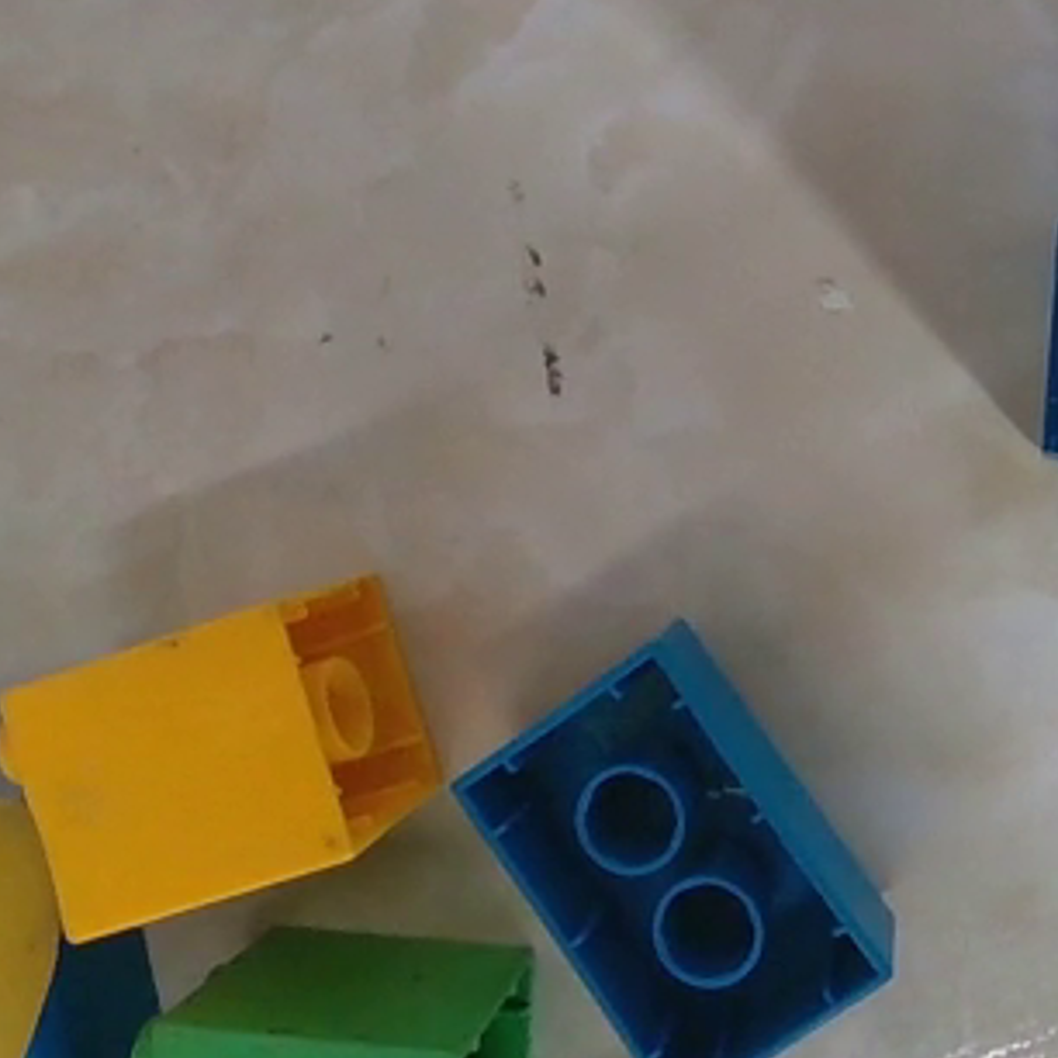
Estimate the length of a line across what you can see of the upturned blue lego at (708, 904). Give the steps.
True size ≈ 4.8 cm
Edges: (572, 703), (799, 1038)
Apparent size = sqrt((799 - 572)^2 + (1038 - 703)^2) = 405 px
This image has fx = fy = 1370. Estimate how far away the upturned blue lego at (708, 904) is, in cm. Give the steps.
Depth = focal length * true size / apparent size = 1370 * 4.8 / 405 = 16.2 cm
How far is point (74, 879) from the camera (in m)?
0.162
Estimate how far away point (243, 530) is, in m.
0.194
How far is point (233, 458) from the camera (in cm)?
19.5
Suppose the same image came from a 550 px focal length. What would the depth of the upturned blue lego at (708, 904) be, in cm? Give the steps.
Depth = focal length * true size / apparent size = 550 * 4.8 / 405 = 6.5 cm
